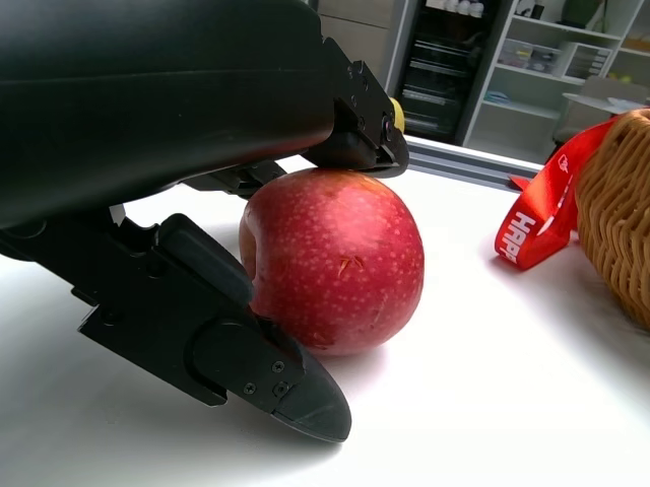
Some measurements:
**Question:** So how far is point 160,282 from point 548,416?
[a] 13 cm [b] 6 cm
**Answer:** a

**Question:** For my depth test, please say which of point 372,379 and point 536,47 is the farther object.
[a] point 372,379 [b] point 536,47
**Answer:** b

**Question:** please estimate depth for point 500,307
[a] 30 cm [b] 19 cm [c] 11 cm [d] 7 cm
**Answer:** b

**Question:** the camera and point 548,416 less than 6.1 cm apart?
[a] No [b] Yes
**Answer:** a

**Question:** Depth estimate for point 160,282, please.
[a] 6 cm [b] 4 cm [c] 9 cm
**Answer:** c

